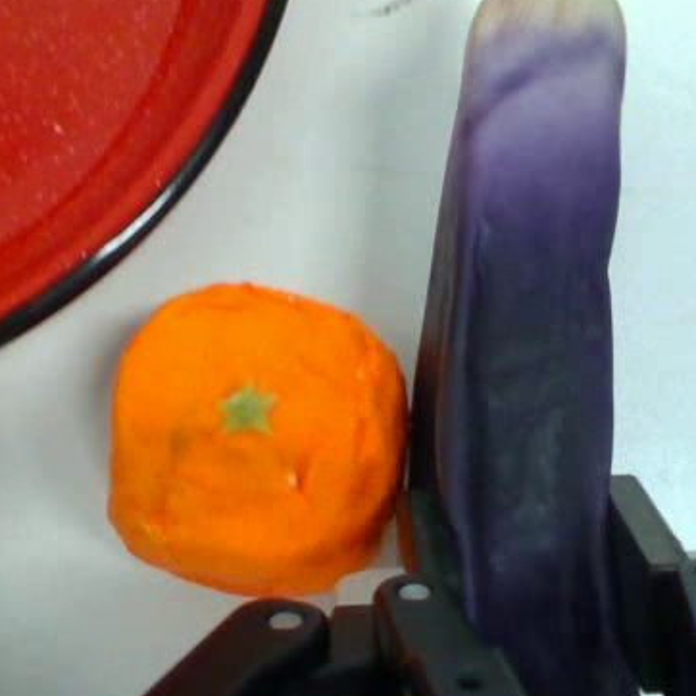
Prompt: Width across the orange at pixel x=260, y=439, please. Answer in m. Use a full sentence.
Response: A gripper closing on the orange at pixel x=260, y=439 needs an opening of about 0.05 metres.

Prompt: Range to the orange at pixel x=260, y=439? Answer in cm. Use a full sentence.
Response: The orange at pixel x=260, y=439 sits 19 centimetres from the camera.

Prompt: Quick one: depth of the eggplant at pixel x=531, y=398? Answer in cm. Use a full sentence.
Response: Measured from the camera, the eggplant at pixel x=531, y=398 is 18 centimetres away.

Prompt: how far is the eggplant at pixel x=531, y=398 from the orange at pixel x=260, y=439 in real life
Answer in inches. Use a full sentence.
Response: In the real scene, the orange at pixel x=260, y=439 and the eggplant at pixel x=531, y=398 are separated by 2 inches, point to point.

